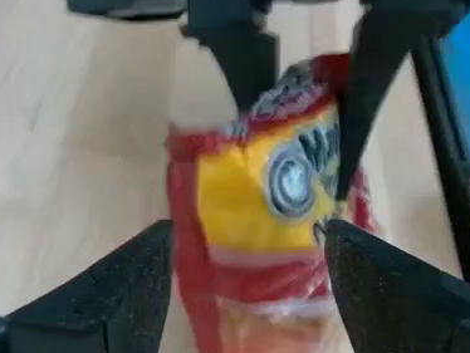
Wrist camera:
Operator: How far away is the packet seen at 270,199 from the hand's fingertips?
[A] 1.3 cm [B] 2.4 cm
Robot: A
